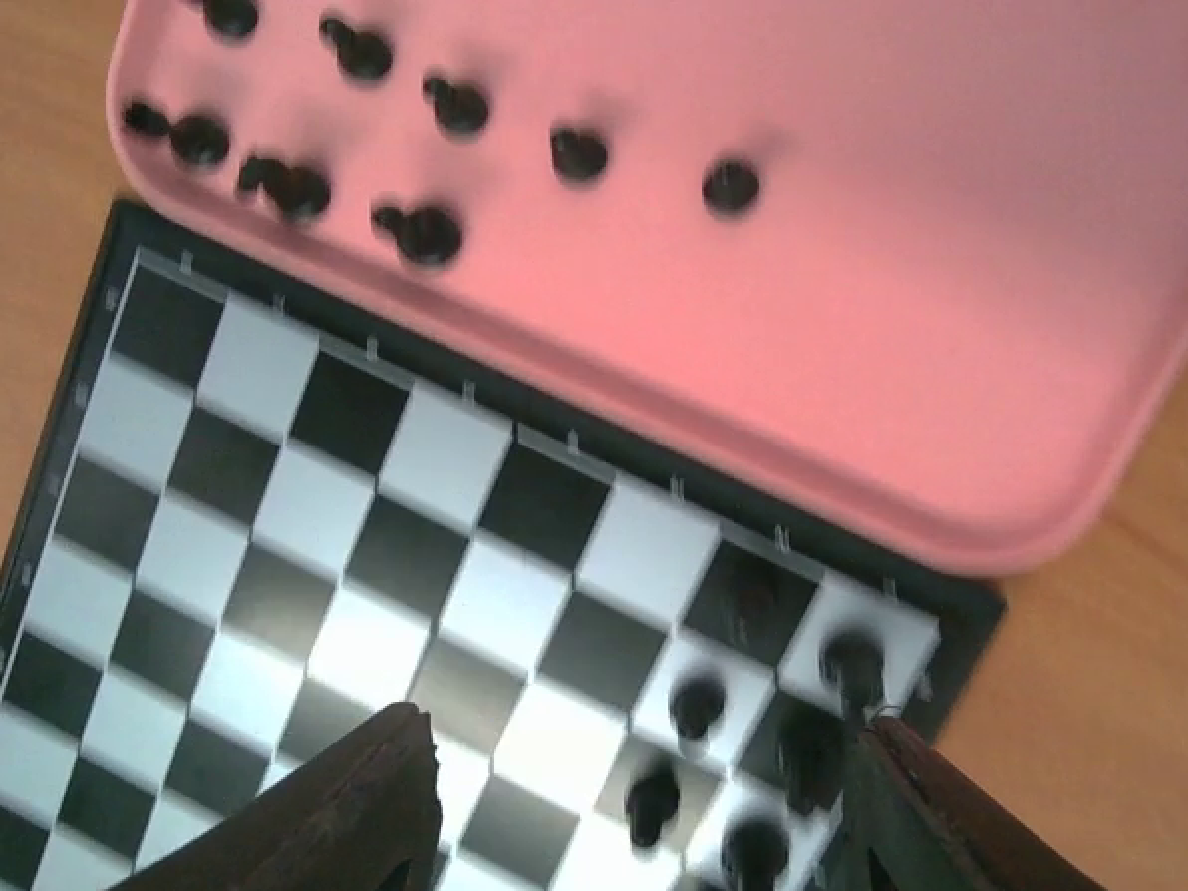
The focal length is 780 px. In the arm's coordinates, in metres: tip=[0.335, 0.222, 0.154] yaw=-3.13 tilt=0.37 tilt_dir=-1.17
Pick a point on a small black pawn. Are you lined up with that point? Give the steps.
Small black pawn: pixel (463, 110)
Where the gripper would land: (715, 552)
Error right in the picture ≈ -0.072 m
Error up in the picture ≈ 0.122 m
Picture right, in the arm's axes = (cos(yaw), sin(yaw)) = (cos(-3.13), sin(-3.13)) = (-1.000, -0.012)
Picture up, in the arm's axes = (-sin(yaw), cos(yaw)) = (0.012, -1.000)
Move = error right × picture right + error up × picture up = -0.072 × (-1.000, -0.012) + 0.122 × (0.012, -1.000) = (0.073, -0.121) m
Target = tip + move = (0.335, 0.222) + (0.073, -0.121) = (0.408, 0.101) m
Length of the move = √(0.073² + (-0.121)²) = 0.141 m
Lined up (within 0.02 m)? 0.141 ≥ 0.02, so no
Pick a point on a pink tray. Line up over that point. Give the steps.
Pink tray: pixel (937, 337)
Where the gripper would land: (715, 552)
Error right in the picture ≈ 0.060 m
Error up in the picture ≈ 0.059 m
Picture right, in the arm's axes = (cos(yaw), sin(yaw)) = (cos(-3.13), sin(-3.13)) = (-1.000, -0.012)
Picture up, in the arm's axes = (-sin(yaw), cos(yaw)) = (0.012, -1.000)
Move = error right × picture right + error up × picture up = 0.060 × (-1.000, -0.012) + 0.059 × (0.012, -1.000) = (-0.059, -0.060) m
Target = tip + move = (0.335, 0.222) + (-0.059, -0.060) = (0.276, 0.162) m
Length of the move = √((-0.059)² + (-0.060)²) = 0.084 m
Lined up to begin with (within 0.02 m)? 0.084 ≥ 0.02, so no
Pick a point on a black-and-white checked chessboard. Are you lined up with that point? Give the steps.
Black-and-white checked chessboard: pixel (299, 523)
Where the gripper would land: (715, 552)
Error right in the picture ≈ -0.124 m
Error up in the picture ≈ 0.003 m
Picture right, in the arm's axes = (cos(yaw), sin(yaw)) = (cos(-3.13), sin(-3.13)) = (-1.000, -0.012)
Picture up, in the arm's axes = (-sin(yaw), cos(yaw)) = (0.012, -1.000)
Move = error right × picture right + error up × picture up = -0.124 × (-1.000, -0.012) + 0.003 × (0.012, -1.000) = (0.124, -0.002) m
Target = tip + move = (0.335, 0.222) + (0.124, -0.002) = (0.459, 0.220) m
Length of the move = √(0.124² + (-0.002)²) = 0.124 m
Lined up (within 0.02 m)? 0.124 ≥ 0.02, so no
